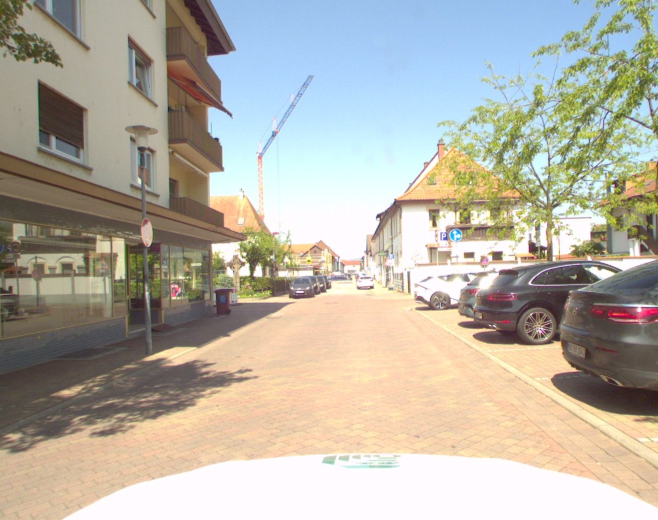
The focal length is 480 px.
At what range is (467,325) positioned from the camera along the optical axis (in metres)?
13.1

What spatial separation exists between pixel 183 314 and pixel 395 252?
2693 cm

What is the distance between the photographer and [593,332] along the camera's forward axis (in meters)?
4.86

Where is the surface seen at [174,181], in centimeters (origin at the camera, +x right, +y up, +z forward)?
(-627, 318, 2037)

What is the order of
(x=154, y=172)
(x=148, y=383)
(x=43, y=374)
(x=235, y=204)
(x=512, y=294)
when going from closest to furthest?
(x=148, y=383)
(x=43, y=374)
(x=512, y=294)
(x=154, y=172)
(x=235, y=204)

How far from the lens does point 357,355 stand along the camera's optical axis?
8876 millimetres

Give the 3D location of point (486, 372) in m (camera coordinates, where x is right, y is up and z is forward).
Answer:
(2.40, -1.69, 7.18)

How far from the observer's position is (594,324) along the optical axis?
4.80 meters

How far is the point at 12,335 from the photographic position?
8.98 meters

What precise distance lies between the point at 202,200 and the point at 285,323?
7.64 m

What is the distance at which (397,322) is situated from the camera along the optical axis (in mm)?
15319

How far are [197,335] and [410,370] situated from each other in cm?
777

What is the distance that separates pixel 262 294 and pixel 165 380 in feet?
83.6

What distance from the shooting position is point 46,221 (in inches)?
398

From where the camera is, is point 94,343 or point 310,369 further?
point 94,343

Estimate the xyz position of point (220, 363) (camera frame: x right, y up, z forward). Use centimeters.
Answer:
(-195, -186, 889)

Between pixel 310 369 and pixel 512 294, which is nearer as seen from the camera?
pixel 310 369

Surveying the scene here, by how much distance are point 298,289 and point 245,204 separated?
41.7 meters

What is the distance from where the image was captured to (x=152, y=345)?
10.4 metres

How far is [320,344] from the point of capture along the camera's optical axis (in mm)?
10461

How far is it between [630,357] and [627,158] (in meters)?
16.0

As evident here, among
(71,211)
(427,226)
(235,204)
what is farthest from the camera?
(235,204)

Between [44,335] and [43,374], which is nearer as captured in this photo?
[43,374]
